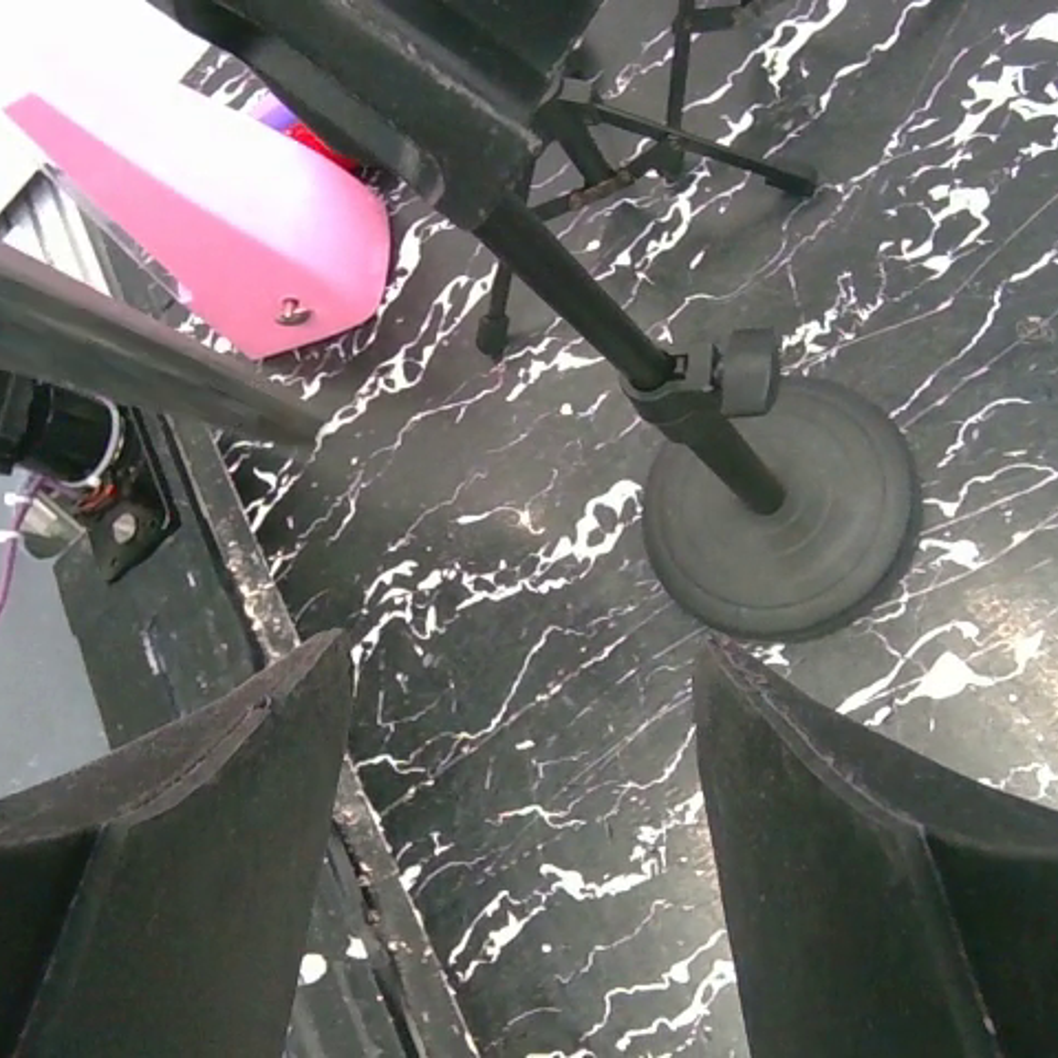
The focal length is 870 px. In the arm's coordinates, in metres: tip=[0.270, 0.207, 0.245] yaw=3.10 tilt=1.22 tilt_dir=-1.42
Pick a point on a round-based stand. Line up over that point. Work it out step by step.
Round-based stand: pixel (787, 514)
Where the gripper would land: (791, 746)
Error right in the image ≈ 0.010 m
Error up in the image ≈ 0.090 m
Image right, in the arm's axes = (cos(yaw), sin(yaw)) = (cos(3.10), sin(3.10)) = (-0.999, 0.042)
Image up, in the arm's axes = (-sin(yaw), cos(yaw)) = (-0.042, -0.999)
Move = error right · image right + error up · image up = 0.010 · (-0.999, 0.042) + 0.090 · (-0.042, -0.999) = (-0.014, -0.089) m
Target = tip + move = (0.270, 0.207) + (-0.014, -0.089) = (0.256, 0.118) m
Distance to move = √((-0.014)² + (-0.089)²) = 0.090 m
Lined up before moving (within 0.02 m)? 0.090 ≥ 0.02, so no
